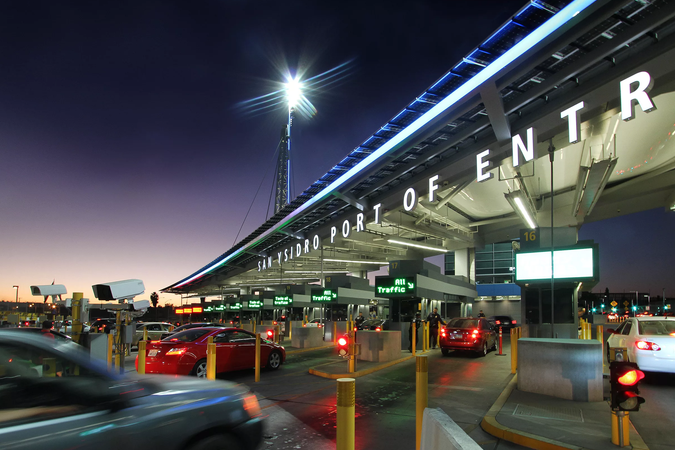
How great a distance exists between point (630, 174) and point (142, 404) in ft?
82.2

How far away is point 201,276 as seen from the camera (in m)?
44.9

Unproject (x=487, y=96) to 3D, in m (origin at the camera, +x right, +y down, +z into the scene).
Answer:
(3.92, -3.37, 11.47)

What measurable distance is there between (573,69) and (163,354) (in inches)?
469

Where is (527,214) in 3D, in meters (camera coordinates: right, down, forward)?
(9.66, -0.55, 22.30)

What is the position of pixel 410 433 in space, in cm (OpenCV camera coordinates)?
(105, 300, 635)

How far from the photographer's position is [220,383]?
4.55m

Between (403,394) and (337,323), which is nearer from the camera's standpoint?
(403,394)

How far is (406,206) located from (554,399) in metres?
9.82

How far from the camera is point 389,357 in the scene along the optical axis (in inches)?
596

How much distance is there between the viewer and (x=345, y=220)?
22.9 metres

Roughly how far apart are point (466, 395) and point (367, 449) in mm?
4177

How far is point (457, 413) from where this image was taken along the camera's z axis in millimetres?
7552

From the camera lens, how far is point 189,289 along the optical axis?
59.7 meters

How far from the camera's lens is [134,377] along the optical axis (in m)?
4.08

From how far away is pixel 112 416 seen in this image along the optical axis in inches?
130

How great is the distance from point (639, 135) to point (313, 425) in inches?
639

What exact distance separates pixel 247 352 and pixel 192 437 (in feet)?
29.5

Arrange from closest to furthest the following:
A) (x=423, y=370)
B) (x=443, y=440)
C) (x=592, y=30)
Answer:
(x=443, y=440) < (x=423, y=370) < (x=592, y=30)

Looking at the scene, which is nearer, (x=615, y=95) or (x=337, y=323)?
(x=615, y=95)

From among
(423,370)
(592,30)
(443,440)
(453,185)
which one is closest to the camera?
(443,440)

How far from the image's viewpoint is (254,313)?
48.2m

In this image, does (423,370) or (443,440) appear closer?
(443,440)
